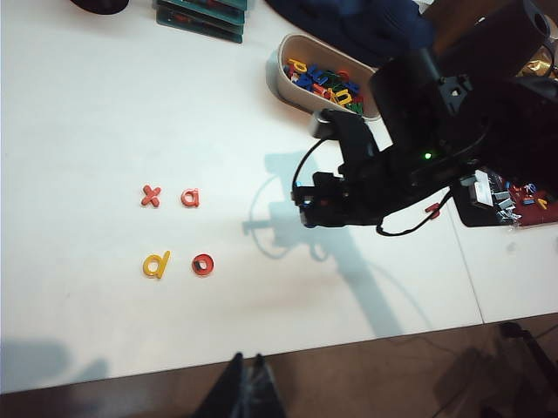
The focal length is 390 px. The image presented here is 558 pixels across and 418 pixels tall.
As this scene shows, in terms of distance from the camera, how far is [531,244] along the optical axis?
2.434 feet

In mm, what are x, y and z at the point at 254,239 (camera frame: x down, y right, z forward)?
(37, -41, 506)

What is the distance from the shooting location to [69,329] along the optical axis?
0.386m

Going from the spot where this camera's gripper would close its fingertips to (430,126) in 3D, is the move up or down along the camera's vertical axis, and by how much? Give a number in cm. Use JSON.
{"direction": "up", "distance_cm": 10.4}

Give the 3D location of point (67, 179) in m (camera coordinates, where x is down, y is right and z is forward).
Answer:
(-0.033, -0.241, 0.438)

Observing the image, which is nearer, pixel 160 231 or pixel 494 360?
pixel 160 231

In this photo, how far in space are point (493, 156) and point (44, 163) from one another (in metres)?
0.437

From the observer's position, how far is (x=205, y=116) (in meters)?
0.547

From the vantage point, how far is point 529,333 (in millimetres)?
1637

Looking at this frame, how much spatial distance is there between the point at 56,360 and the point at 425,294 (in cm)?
47.5

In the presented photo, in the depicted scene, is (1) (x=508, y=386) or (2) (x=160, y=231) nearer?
(2) (x=160, y=231)

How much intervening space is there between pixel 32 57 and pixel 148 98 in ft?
0.449

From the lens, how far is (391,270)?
0.580 meters

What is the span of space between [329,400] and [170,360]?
0.955m

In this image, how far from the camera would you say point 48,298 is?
0.389m

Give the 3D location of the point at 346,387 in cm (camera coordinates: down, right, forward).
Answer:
(56.5, 19.2, 126.7)

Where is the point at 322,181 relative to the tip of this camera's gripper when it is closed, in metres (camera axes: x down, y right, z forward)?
(-0.067, 0.045, 0.304)

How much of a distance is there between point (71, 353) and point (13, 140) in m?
0.236

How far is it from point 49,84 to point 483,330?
5.510 feet

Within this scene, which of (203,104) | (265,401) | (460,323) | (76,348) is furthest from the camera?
(460,323)

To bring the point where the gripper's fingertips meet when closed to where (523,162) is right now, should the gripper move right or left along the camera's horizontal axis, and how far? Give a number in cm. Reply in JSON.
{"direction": "right", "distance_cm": 16.1}

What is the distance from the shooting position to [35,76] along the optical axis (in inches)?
18.41

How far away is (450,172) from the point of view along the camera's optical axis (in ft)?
1.010

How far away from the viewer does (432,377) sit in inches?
55.71

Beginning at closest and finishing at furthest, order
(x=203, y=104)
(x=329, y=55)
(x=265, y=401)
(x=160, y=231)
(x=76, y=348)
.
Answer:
(x=265, y=401) < (x=76, y=348) < (x=160, y=231) < (x=203, y=104) < (x=329, y=55)

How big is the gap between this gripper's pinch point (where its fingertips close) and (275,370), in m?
1.186
